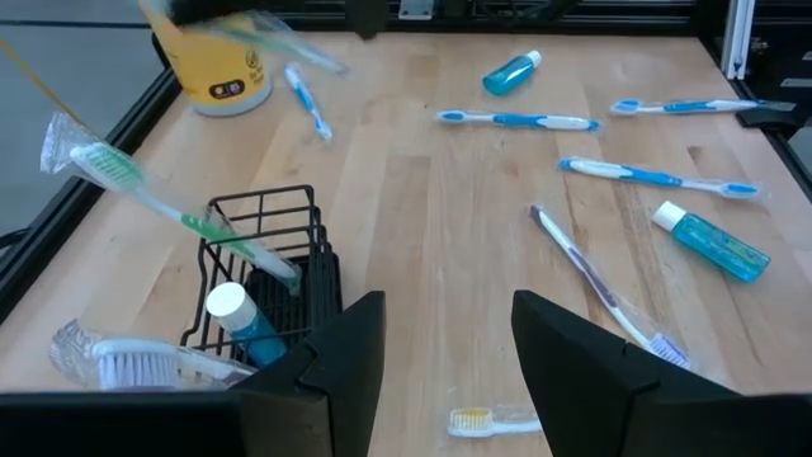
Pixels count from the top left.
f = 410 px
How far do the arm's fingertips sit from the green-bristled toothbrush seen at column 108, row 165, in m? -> ~0.184m
